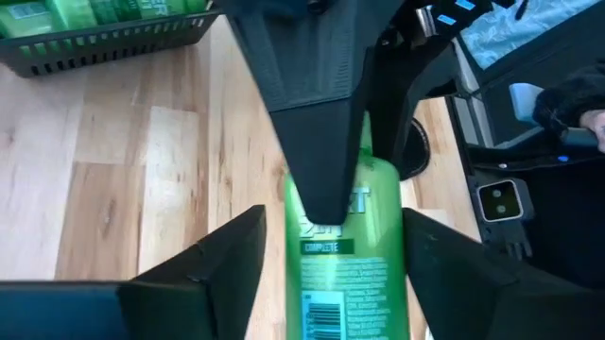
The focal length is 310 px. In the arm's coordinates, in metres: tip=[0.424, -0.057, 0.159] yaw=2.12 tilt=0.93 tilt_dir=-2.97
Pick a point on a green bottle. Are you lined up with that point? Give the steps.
Green bottle: at (345, 246)
Spot straight below the gripper: (332, 226)
Error right in the image ≈ -0.005 m, after correcting for the viewing angle (in raw pixels, the point is right of the landing spot)
Error up in the image ≈ -0.011 m
Image right, in the arm's axes = (cos(yaw), sin(yaw)) = (cos(2.12), sin(2.12)) = (-0.522, 0.853)
Image up, in the arm's axes = (-sin(yaw), cos(yaw)) = (-0.853, -0.522)
Move = error right × image right + error up × image up = -0.005 × (-0.522, 0.853) + (-0.011) × (-0.853, -0.522) = (0.012, 0.001) m
Goal = tip + move = (0.424, -0.057) + (0.012, 0.001) = (0.436, -0.056) m
Distance to move = √(0.012² + 0.001²) = 0.012 m
Lined up (within 0.02 m)? 0.012 < 0.02, so yes
